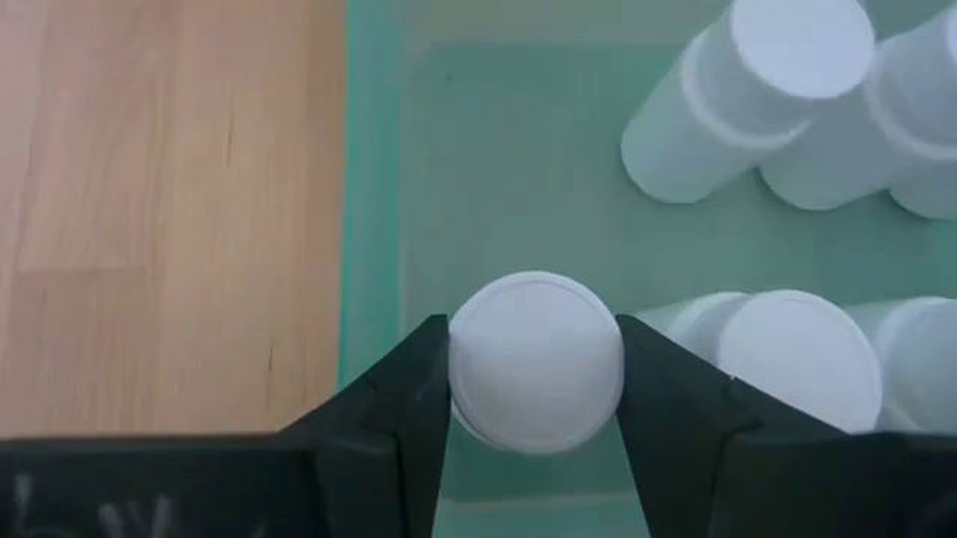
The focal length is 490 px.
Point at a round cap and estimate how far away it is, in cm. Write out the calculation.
Location: (536, 350)
Endpoints: (536, 272), (536, 453)
Apparent size = 453 - 272 = 181 px
Actual size ≈ 3.4 cm
Distance = focal length × actual size / apparent size = 490 × 3.4 / 181 = 9.2 cm
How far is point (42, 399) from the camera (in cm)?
15.0
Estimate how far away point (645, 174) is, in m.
0.170
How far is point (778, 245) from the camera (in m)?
0.178
